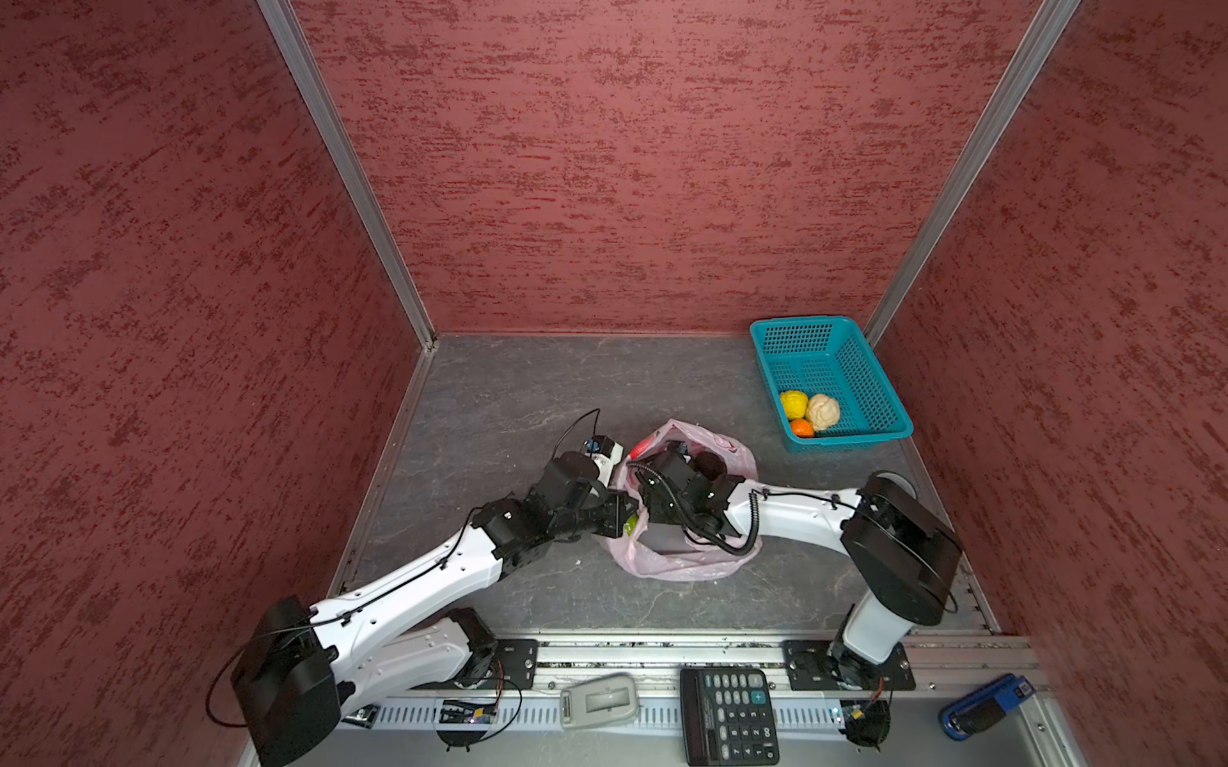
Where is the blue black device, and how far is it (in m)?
(989, 702), 0.694 m
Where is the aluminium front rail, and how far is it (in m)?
(574, 658), 0.768 m
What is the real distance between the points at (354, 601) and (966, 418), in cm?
107.4
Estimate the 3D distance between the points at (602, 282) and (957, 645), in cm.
99.3
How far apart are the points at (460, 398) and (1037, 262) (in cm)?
116.0
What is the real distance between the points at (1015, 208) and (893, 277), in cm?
32.2
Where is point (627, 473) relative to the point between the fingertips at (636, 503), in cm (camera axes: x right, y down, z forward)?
-1.5, -5.8, -4.3
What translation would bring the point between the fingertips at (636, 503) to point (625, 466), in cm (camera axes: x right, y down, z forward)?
-1.8, -7.1, -5.1
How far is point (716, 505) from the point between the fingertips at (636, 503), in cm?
17.7
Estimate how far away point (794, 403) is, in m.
1.03
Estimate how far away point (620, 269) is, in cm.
110.2
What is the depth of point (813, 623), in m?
0.80
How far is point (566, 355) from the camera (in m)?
1.20
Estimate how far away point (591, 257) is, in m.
1.08
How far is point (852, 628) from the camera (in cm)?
63.1
